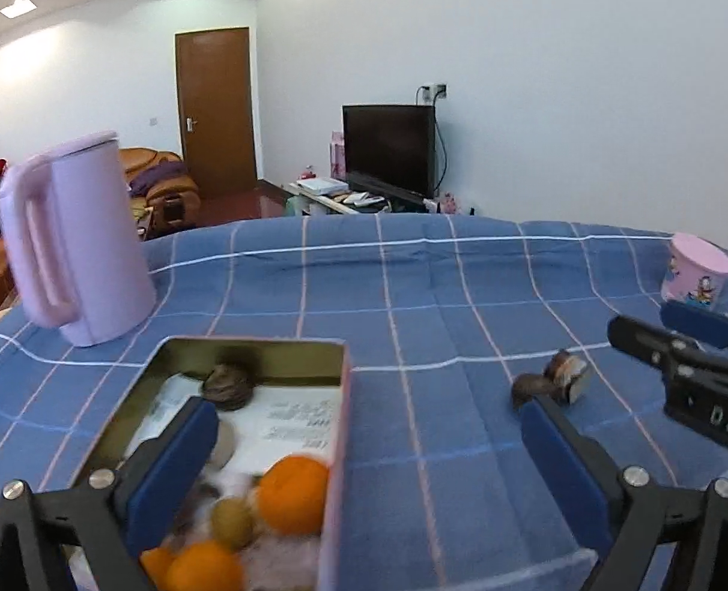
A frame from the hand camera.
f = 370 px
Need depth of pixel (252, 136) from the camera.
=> Maybe 155.2 in.
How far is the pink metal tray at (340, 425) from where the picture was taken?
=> 7.4 in.
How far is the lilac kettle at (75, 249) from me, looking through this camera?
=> It's roughly 11.0 in from the lens.
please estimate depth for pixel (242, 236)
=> Approximately 16.9 in.
